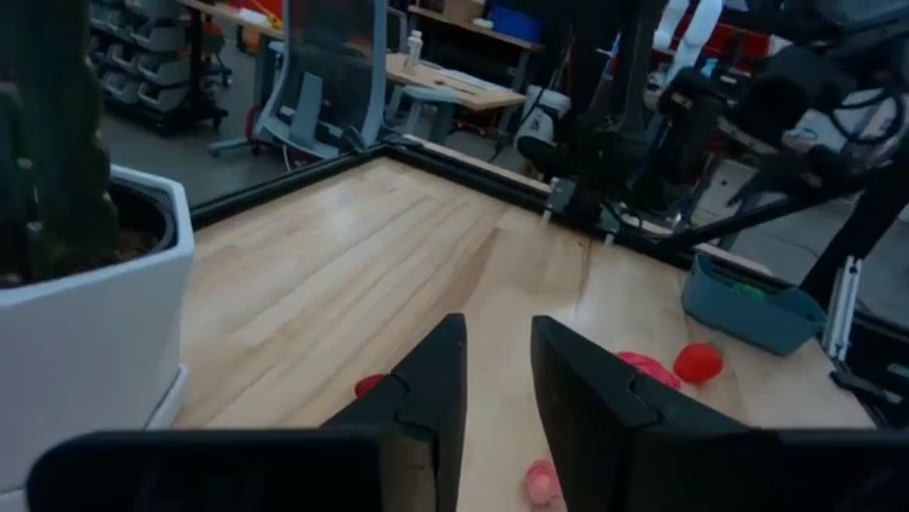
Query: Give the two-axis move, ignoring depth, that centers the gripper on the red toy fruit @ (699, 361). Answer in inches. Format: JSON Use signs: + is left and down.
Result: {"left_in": -9.1, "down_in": 7.8}
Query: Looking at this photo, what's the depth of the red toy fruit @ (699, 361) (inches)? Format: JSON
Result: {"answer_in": 18.1}
